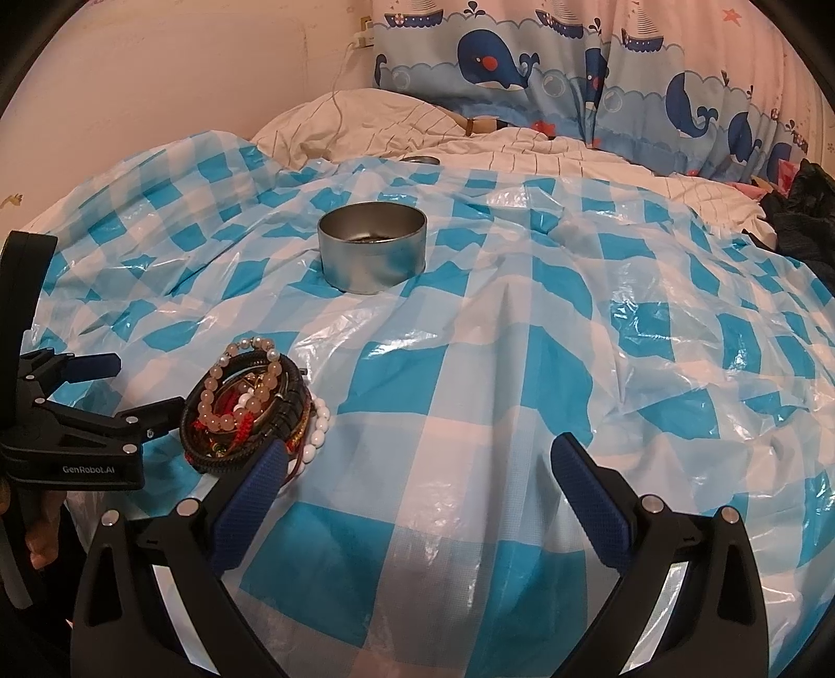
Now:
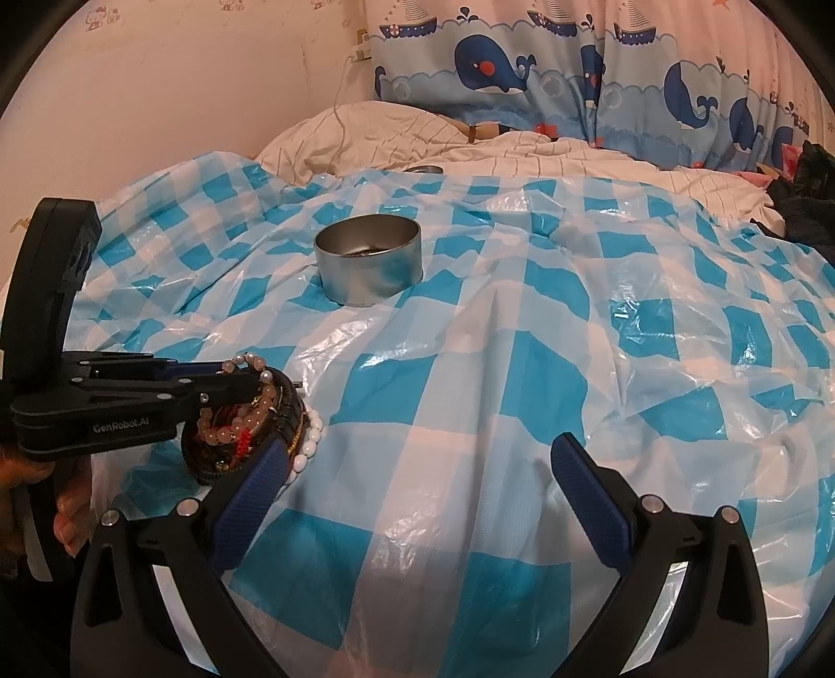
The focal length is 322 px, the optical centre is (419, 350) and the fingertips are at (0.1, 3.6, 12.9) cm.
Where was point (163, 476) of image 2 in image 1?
[161, 468]
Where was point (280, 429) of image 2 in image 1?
[284, 416]
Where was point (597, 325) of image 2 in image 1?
[599, 324]
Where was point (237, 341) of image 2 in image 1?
[233, 325]
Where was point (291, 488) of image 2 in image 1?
[301, 480]
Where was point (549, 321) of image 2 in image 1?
[557, 317]
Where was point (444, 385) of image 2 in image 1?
[456, 376]
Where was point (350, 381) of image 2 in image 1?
[358, 370]
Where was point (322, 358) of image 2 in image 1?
[326, 345]
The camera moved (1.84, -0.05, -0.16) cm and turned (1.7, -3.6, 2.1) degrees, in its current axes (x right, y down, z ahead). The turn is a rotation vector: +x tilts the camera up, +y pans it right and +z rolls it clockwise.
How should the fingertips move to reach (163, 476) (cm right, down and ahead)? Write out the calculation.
Match in image 1: (161, 468)
Lens distortion: too large to triangulate
Depth ≈ 14.0 cm
Right of the camera ≈ -15.8 cm
Down from the camera ≈ 7.8 cm
Offset = (right, down, depth) − fingertips = (-15.8, 7.8, 14.0) − (0.1, 3.6, 12.9) = (-15.9, 4.2, 1.1) cm
Would the fingertips close on that exact spot? no
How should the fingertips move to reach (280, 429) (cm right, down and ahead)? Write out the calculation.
Match in image 1: (284, 416)
Lens distortion: too large to triangulate
Depth ≈ 15.1 cm
Right of the camera ≈ -7.1 cm
Down from the camera ≈ 4.1 cm
Offset = (right, down, depth) − fingertips = (-7.1, 4.1, 15.1) − (0.1, 3.6, 12.9) = (-7.2, 0.5, 2.2) cm
Would the fingertips close on that exact spot? no
